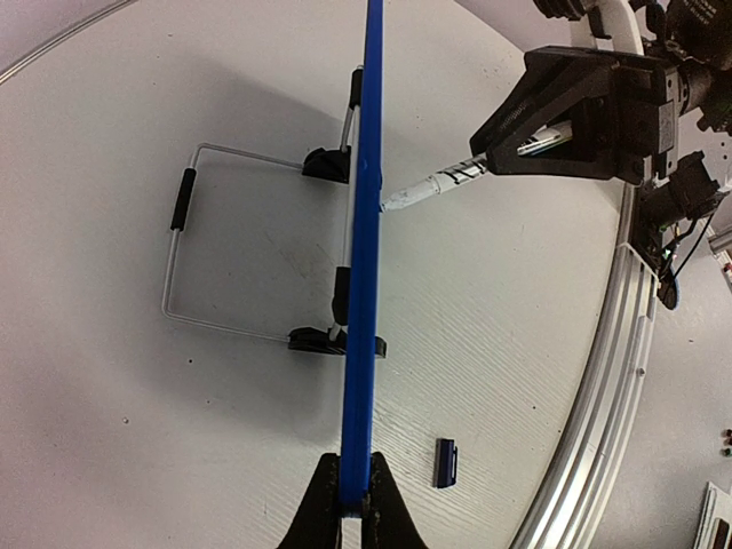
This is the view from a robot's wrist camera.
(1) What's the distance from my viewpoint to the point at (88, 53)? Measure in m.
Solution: 0.32
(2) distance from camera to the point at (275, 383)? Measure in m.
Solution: 0.28
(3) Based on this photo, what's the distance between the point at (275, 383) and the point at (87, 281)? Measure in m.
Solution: 0.17
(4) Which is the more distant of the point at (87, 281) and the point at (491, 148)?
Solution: point at (87, 281)
